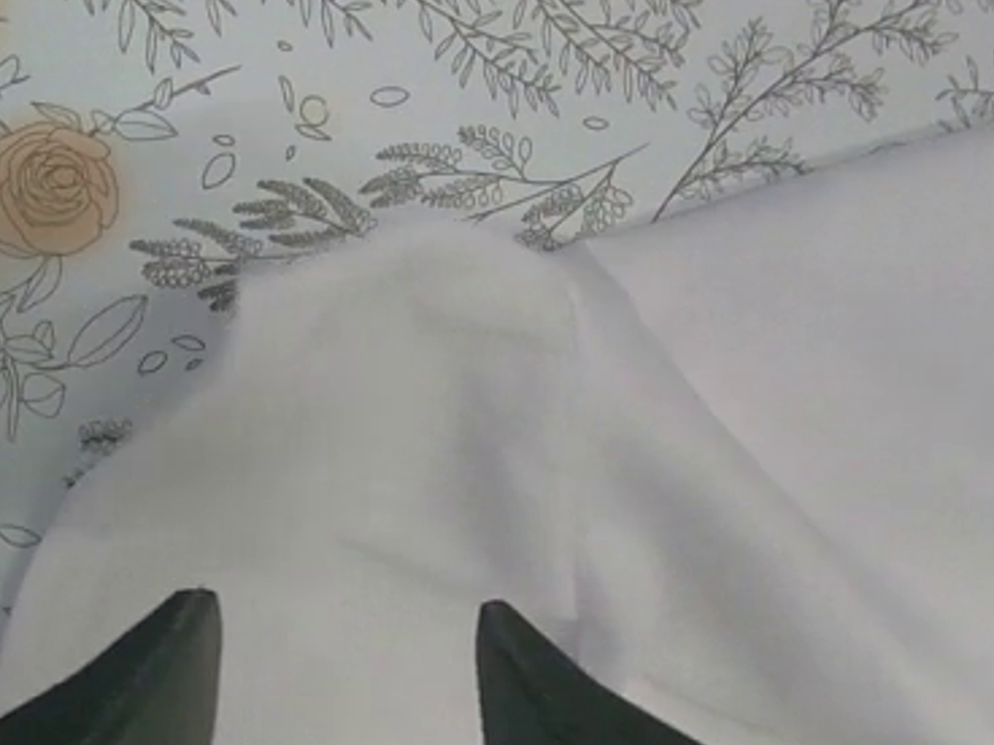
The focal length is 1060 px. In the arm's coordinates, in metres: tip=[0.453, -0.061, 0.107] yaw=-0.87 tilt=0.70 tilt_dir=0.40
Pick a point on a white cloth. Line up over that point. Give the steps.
White cloth: at (846, 460)
Spot straight below the gripper: (246, 488)
Gap right in the image: about 0.152 m
Gap up in the image: about 0.001 m
Image right, in the arm's axes = (cos(yaw), sin(yaw)) = (cos(-0.87), sin(-0.87)) = (0.645, -0.764)
Image up, in the arm's axes = (-sin(yaw), cos(yaw)) = (0.764, 0.645)
Move = gap right * image right + gap up * image up = 0.152 * (0.645, -0.764) + 0.001 * (0.764, 0.645) = (0.099, -0.115) m
Target = tip + move = (0.453, -0.061) + (0.099, -0.115) = (0.552, -0.176) m
Length of the move = sqrt(0.099^2 + (-0.115)^2) = 0.152 m
Already lined up (within 0.02 m)? 0.152 >= 0.02, so no
